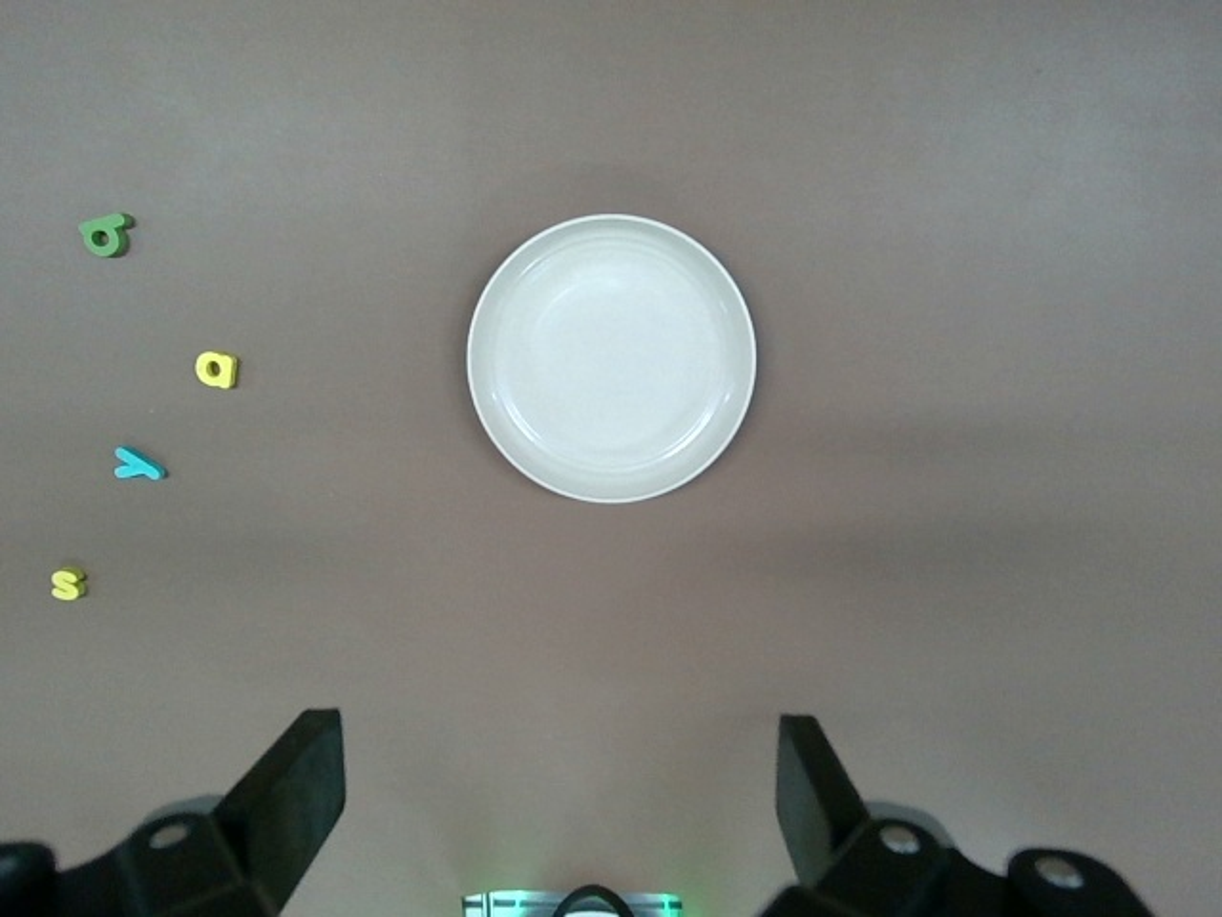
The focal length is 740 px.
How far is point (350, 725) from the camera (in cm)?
61.2
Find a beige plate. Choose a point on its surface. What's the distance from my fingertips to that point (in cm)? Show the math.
Where the fingertips would meet: pixel (567, 730), depth: about 16.4 cm
Beige plate: pixel (611, 358), depth: about 52.5 cm
Ahead = object depth - fingertip depth = 52.5 - 16.4 = 36.1 cm
Right of the fingertips: about 0.8 cm
Down from the fingertips: about -13.3 cm
Distance = sqrt(ahead^2 + right^2 + down^2) = sqrt(36.1^2 + 0.8^2 + (-13.3)^2) = 38.5 cm
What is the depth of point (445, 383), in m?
0.535
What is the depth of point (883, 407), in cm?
54.0
